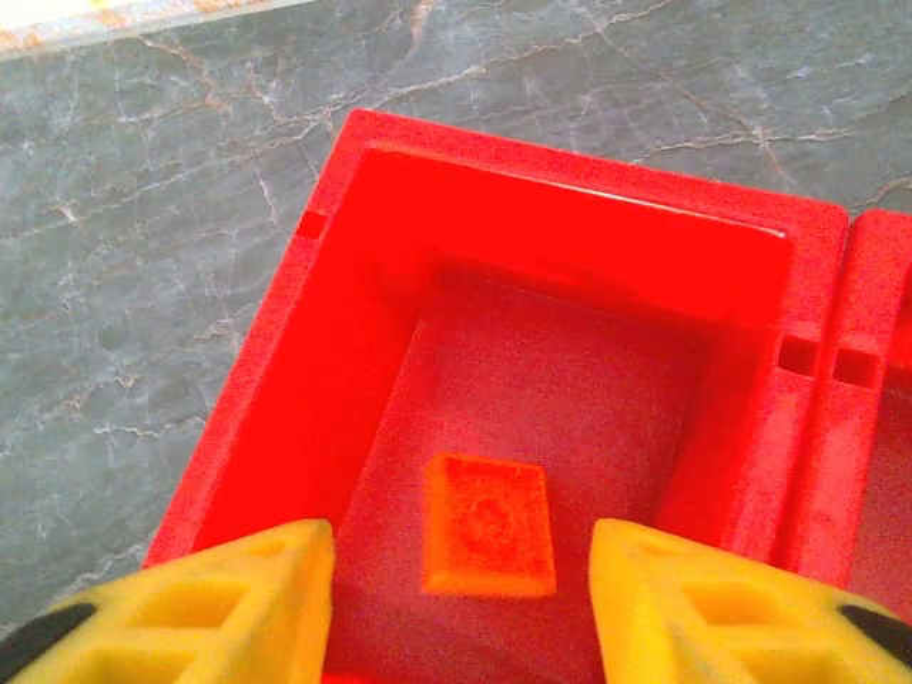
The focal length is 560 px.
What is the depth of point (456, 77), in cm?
24.0
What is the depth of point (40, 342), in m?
0.242
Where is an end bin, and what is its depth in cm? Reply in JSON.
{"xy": [570, 250], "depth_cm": 15.5}
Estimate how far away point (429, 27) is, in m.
0.251
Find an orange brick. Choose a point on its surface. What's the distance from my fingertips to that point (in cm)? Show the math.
Where the fingertips would meet: at (464, 546), depth ≈ 9.3 cm
Orange brick: at (488, 523), depth ≈ 14.4 cm
Forward = object depth − fingertip depth = 14.4 − 9.3 = 5.1 cm
Right of the fingertips ≈ 0.6 cm
Down from the fingertips ≈ 1.3 cm
Straight-line distance = √(forward² + right² + down²) = √(5.1² + 0.6² + 1.3²) = 5.3 cm
